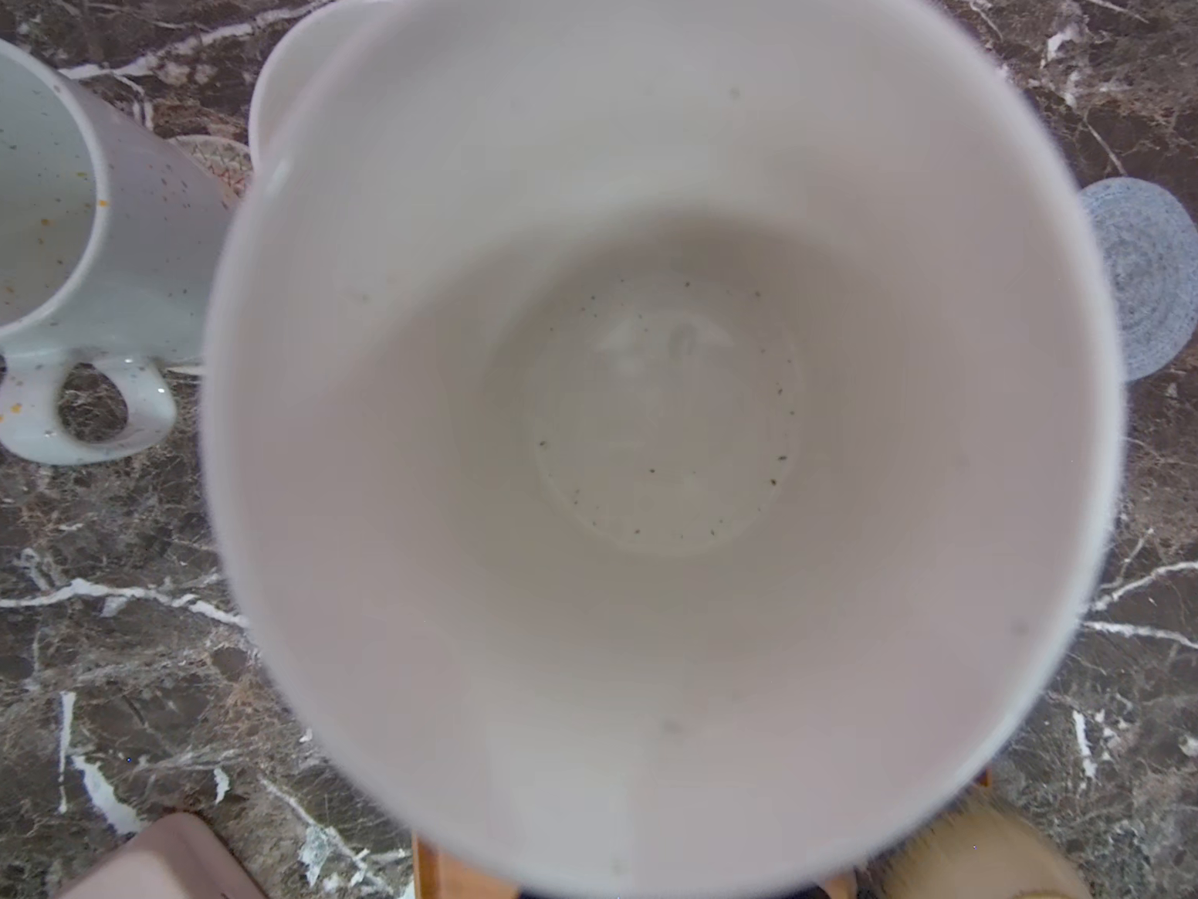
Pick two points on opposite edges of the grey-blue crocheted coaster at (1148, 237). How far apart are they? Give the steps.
Real size ≈ 9.9 cm
Opposite edges: (1131, 178), (1175, 355)
Size in pixels = √((1175 - 1131)² + (355 - 178)²) = 182 px
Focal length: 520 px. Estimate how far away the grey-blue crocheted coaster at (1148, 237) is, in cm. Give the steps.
Depth = focal length × real size / size in pixels = 520 × 9.9 / 182 = 28.3 cm
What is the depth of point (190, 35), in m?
0.26
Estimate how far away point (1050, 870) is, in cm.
21.6
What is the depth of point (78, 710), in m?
0.25
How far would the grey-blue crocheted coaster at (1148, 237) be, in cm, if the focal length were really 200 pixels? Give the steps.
Depth = focal length × real size / size in pixels = 200 × 9.9 / 182 = 10.9 cm
